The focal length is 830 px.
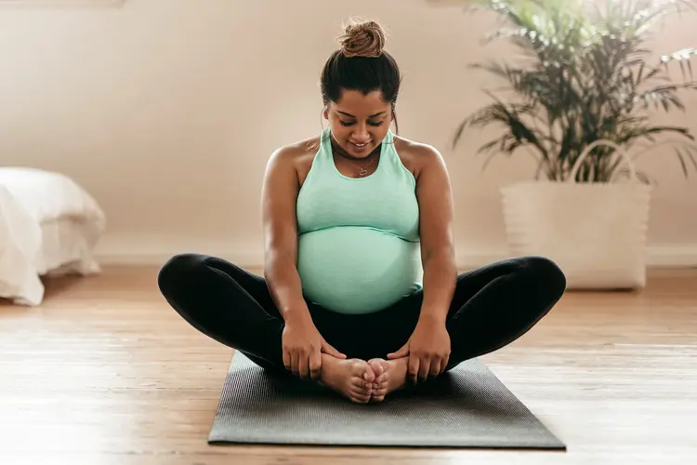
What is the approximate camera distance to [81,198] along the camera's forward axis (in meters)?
3.01

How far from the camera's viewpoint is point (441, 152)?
11.0ft

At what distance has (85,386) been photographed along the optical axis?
153 cm

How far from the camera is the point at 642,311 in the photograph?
2.42 m

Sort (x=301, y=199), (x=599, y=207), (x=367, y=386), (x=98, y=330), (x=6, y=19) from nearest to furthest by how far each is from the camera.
(x=367, y=386)
(x=301, y=199)
(x=98, y=330)
(x=599, y=207)
(x=6, y=19)

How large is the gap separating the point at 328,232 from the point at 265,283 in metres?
0.16

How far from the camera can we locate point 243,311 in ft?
4.69

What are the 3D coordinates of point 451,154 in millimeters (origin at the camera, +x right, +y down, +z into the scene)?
(412, -312, 3346)

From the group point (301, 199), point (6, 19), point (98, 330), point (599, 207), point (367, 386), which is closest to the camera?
point (367, 386)

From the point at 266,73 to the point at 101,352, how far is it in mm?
1746

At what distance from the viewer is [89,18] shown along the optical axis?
328 cm

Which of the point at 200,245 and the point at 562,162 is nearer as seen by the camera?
the point at 562,162

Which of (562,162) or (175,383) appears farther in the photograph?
(562,162)

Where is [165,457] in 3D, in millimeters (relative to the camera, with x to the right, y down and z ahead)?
(-252, 309, 1148)

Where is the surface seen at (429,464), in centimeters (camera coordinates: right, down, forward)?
(11, 31, 112)

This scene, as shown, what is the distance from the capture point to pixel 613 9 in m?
2.79

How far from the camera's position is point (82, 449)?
3.87 ft

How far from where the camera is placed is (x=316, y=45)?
3.30 metres

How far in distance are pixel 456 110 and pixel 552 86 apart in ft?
1.80

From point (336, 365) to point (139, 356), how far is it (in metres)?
0.62

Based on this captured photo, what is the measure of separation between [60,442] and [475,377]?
0.76m

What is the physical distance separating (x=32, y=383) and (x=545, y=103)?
197 cm

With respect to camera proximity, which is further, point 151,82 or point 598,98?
point 151,82
